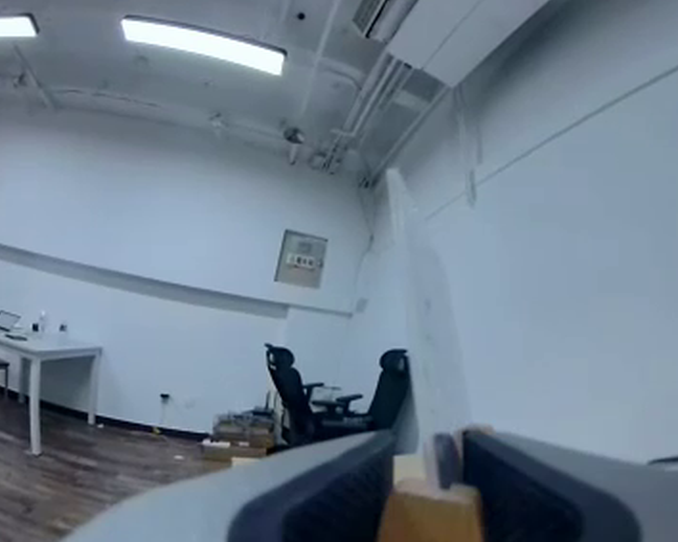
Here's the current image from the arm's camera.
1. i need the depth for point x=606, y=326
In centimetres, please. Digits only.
63.6
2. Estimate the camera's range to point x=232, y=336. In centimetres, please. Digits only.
279.6
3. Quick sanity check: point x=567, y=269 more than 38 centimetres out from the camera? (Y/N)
Y.
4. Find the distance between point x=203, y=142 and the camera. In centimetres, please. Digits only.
296.0
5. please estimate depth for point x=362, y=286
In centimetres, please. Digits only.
298.2
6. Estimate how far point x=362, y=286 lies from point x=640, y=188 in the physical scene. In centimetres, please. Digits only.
252.9
